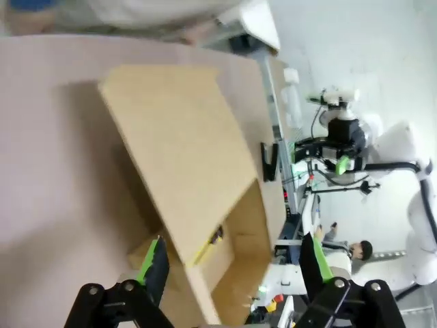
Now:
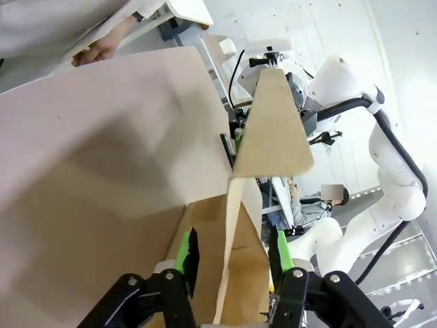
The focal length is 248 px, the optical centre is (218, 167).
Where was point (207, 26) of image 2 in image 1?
[276, 53]
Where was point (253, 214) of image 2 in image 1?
[272, 224]
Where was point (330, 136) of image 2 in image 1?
[368, 186]
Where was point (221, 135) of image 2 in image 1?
[261, 144]
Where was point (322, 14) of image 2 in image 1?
[387, 64]
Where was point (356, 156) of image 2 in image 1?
[390, 213]
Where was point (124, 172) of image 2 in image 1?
hidden
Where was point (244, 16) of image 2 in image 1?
[313, 50]
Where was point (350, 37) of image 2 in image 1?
[409, 93]
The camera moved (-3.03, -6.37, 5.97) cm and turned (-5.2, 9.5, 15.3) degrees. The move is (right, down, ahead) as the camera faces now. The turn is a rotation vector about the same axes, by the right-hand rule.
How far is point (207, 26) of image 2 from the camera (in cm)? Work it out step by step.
Same point in image 1: (276, 53)
Lens distortion: too large to triangulate
Depth by eye ~ 248.8 cm
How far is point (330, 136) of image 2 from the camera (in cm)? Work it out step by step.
Same point in image 1: (368, 186)
Lens distortion: too large to triangulate
Depth by eye ~ 198.7 cm
